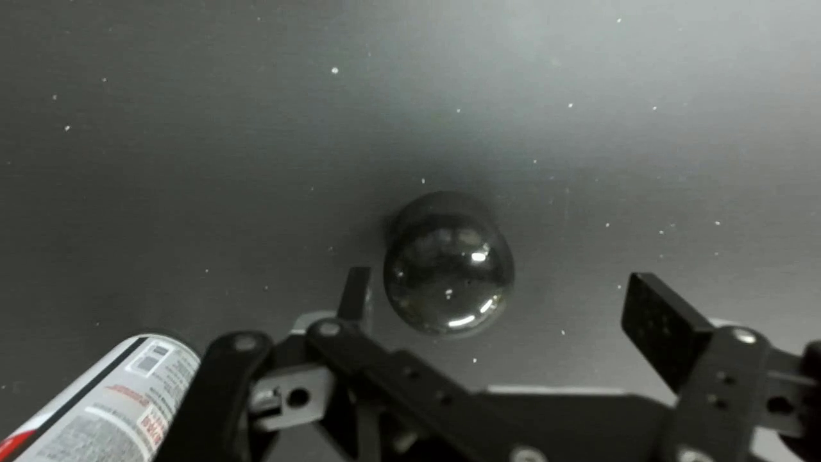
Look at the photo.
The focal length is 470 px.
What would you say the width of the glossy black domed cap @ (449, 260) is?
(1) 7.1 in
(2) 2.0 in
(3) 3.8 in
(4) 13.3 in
(2) 2.0 in
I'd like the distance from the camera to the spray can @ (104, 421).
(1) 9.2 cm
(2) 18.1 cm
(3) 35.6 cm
(2) 18.1 cm
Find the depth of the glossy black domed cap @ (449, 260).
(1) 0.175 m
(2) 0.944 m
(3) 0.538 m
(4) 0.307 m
(1) 0.175 m
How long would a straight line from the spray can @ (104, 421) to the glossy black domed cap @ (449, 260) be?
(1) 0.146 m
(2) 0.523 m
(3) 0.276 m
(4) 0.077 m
(1) 0.146 m
